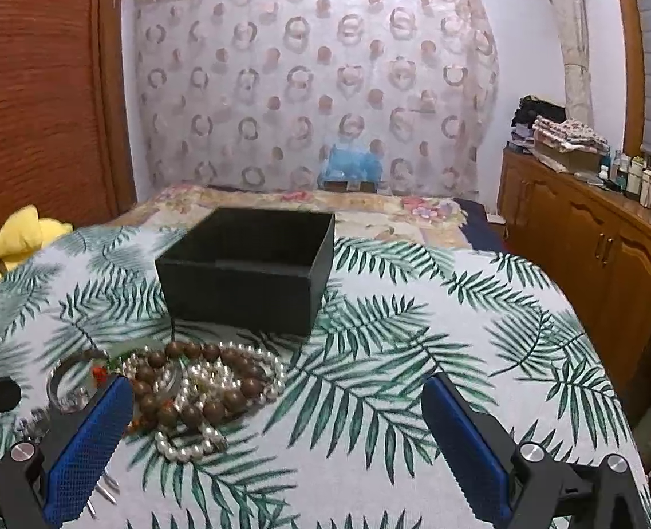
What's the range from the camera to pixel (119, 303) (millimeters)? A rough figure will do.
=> about 298 millimeters
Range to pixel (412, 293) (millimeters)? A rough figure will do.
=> about 328 millimeters
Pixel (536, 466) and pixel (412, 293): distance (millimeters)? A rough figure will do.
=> about 271 millimeters
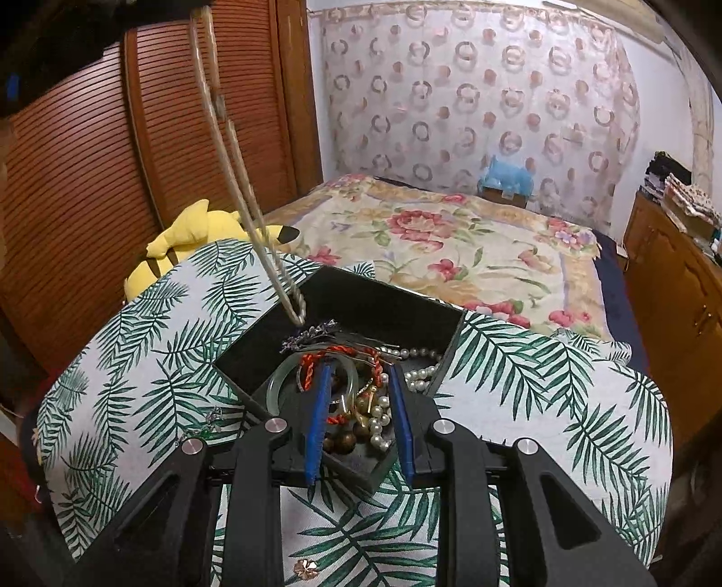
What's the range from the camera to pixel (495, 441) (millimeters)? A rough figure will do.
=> about 163 millimeters
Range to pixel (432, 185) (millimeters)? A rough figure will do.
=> about 1885 millimeters
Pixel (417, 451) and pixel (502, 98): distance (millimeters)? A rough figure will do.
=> about 2009 millimeters
